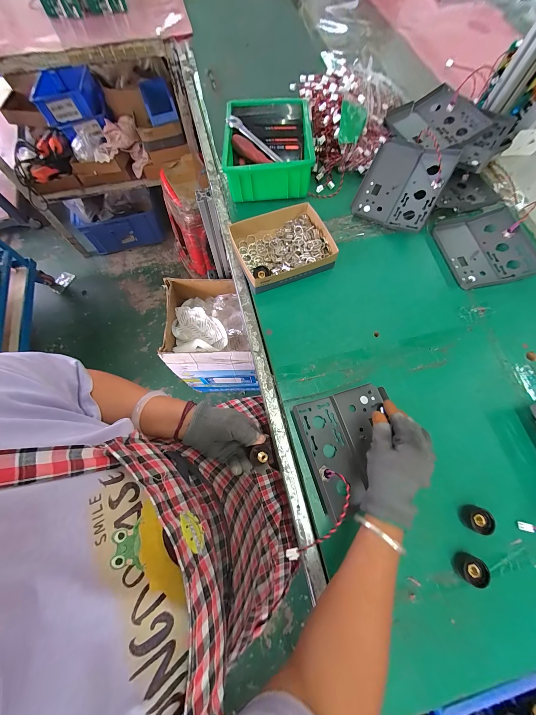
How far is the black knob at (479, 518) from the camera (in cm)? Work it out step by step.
Endpoints: (458, 511), (495, 526)
True size ≈ 5.4 cm
Apparent size = √((495 - 458)² + (526 - 511)²) = 40 px
Focal length ≈ 250 px
Distance = focal length × true size / apparent size = 250 × 5.4 / 40 = 33.8 cm
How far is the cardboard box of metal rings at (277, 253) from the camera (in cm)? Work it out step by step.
Endpoints: (238, 260), (327, 228)
True size ≈ 18.6 cm
Apparent size = √((327 - 238)² + (260 - 228)²) = 95 px
Distance = focal length × true size / apparent size = 250 × 18.6 / 95 = 48.9 cm
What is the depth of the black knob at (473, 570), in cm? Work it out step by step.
Endpoints: (452, 557), (490, 581)
True size ≈ 5.6 cm
Apparent size = √((490 - 452)² + (581 - 557)²) = 45 px
Distance = focal length × true size / apparent size = 250 × 5.6 / 45 = 31.1 cm
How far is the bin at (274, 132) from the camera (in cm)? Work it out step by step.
Endpoints: (268, 99), (268, 201)
True size ≈ 22.4 cm
Apparent size = 201 - 99 = 102 px
Distance = focal length × true size / apparent size = 250 × 22.4 / 102 = 54.9 cm
